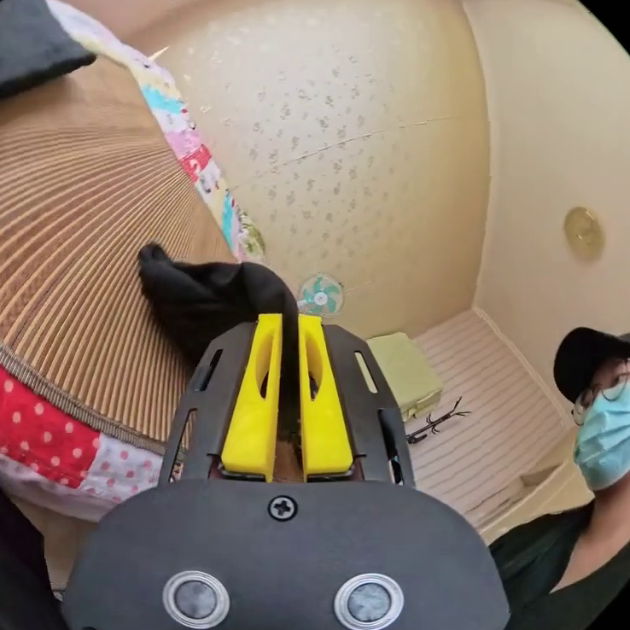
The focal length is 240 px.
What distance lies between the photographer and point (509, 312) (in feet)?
8.32

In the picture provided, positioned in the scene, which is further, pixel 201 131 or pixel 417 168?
pixel 417 168

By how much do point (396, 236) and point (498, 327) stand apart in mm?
2170

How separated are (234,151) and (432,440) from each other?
320.9 cm

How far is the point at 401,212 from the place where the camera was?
1915 millimetres

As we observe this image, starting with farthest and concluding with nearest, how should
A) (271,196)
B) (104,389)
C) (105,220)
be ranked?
(271,196) > (105,220) > (104,389)

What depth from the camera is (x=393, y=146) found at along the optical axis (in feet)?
5.04

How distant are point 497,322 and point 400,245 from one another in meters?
2.00

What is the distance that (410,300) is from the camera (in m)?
2.66

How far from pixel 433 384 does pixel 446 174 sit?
2.10 meters

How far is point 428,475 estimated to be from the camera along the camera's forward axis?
6.819 ft

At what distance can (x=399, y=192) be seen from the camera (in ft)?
5.89

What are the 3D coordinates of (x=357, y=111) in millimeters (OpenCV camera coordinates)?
(325, -1409, 1319)

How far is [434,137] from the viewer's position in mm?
1530

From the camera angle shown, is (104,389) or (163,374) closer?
(104,389)

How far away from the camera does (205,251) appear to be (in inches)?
24.83

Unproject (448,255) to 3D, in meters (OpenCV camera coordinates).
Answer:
(1.461, -0.644, 2.377)

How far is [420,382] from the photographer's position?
246.4 cm

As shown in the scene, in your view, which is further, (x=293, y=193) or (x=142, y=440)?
(x=293, y=193)

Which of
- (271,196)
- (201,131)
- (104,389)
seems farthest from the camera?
(271,196)

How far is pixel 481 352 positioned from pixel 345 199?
2.63 metres

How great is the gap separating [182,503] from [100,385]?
8.22 inches

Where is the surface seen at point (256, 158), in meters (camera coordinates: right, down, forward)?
(-0.367, -1.043, 1.375)
